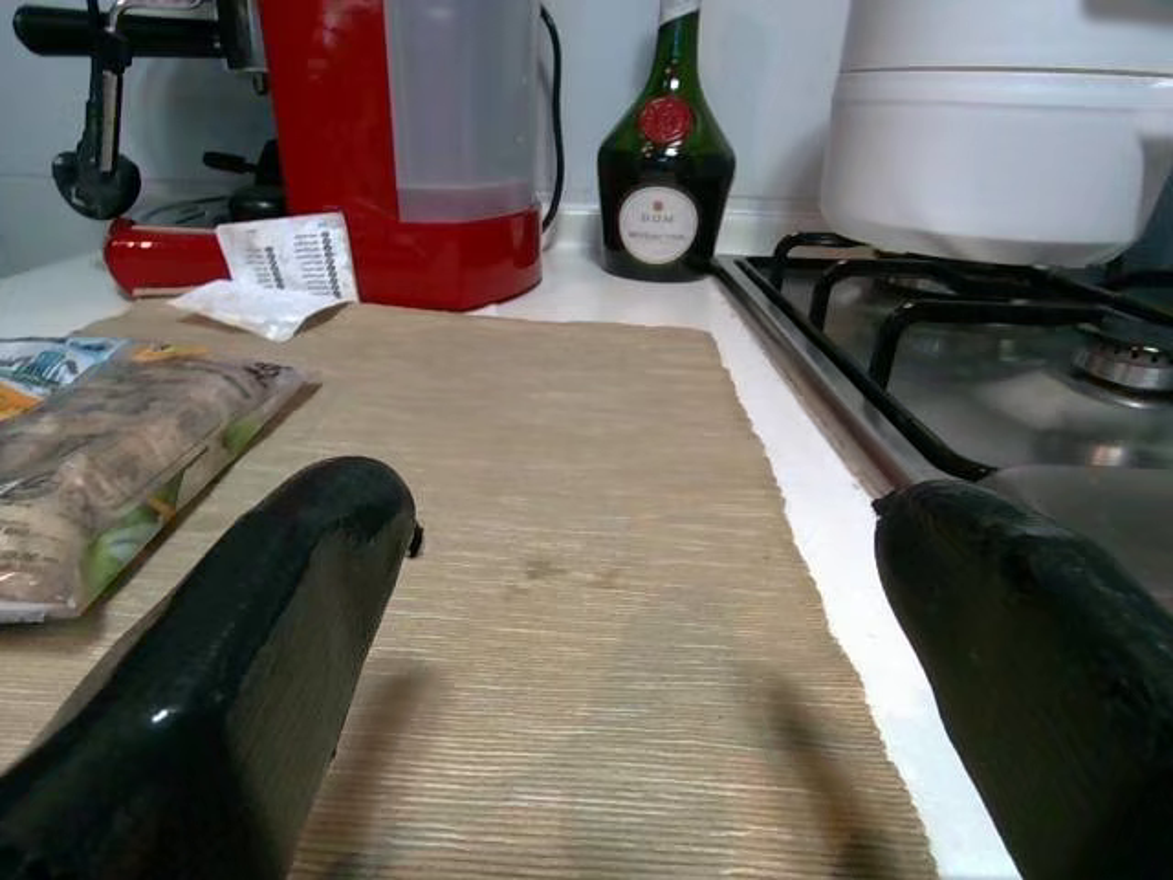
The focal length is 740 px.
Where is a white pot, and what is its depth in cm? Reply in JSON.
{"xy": [992, 165], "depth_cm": 37.6}
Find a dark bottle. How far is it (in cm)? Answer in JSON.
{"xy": [666, 160], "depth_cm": 49.2}
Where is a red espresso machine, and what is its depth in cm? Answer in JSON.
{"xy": [405, 99], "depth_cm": 38.4}
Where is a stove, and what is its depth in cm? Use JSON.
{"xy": [1019, 380], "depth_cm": 31.2}
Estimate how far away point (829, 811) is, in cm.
12.4
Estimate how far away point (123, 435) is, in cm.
19.9
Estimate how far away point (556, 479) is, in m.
0.232
